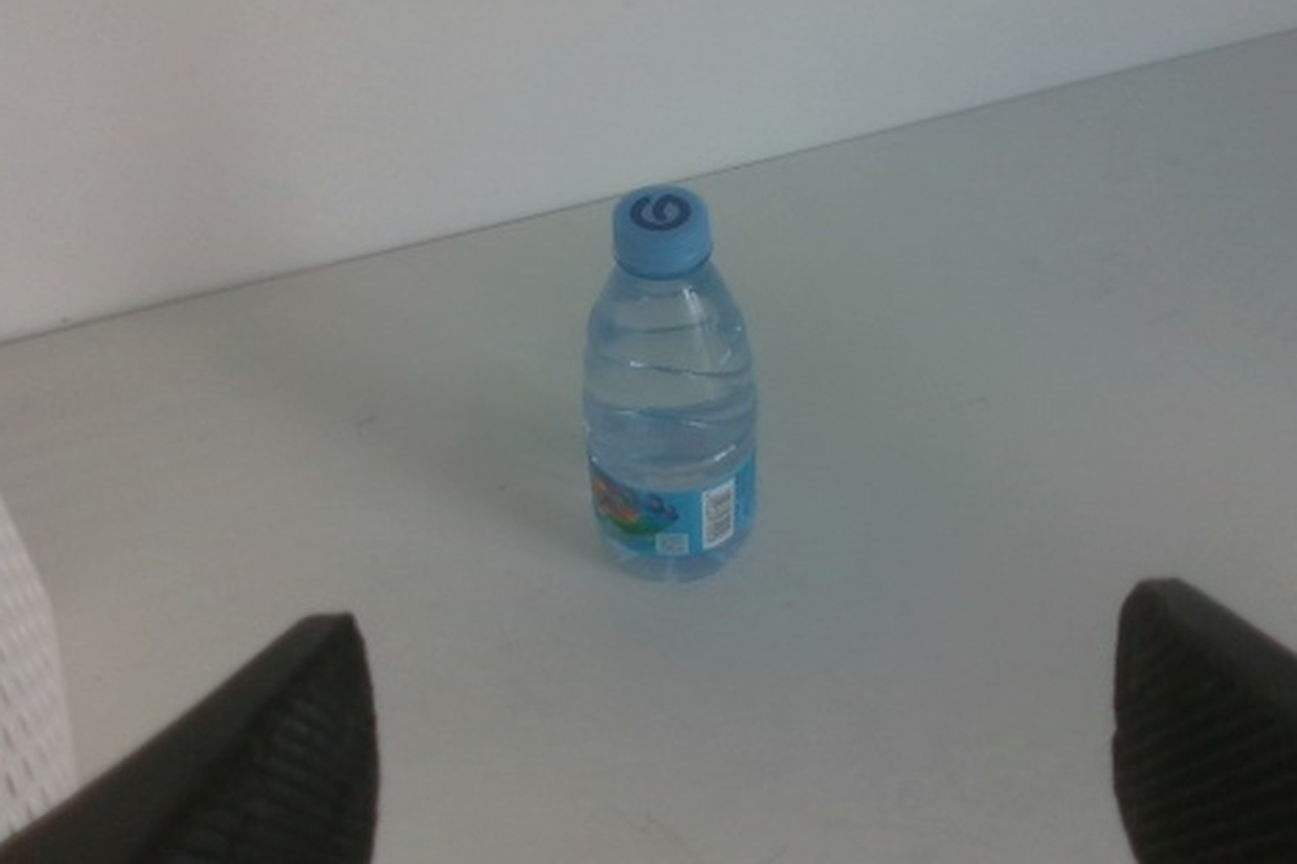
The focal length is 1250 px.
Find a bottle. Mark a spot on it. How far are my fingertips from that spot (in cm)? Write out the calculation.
Where the fingertips would meet: pixel (772, 671), depth ~ 11.9 cm
Bottle: pixel (667, 351), depth ~ 42.3 cm
Ahead = object depth - fingertip depth = 42.3 - 11.9 = 30.4 cm
Right of the fingertips ~ -2.6 cm
Down from the fingertips ~ -3.5 cm
Straight-line distance = sqrt(ahead**2 + right**2 + down**2) = sqrt(30.4**2 + (-2.6)**2 + (-3.5)**2) = 30.7 cm
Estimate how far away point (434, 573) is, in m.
0.499
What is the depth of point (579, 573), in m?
0.499
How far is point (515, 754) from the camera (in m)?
0.442
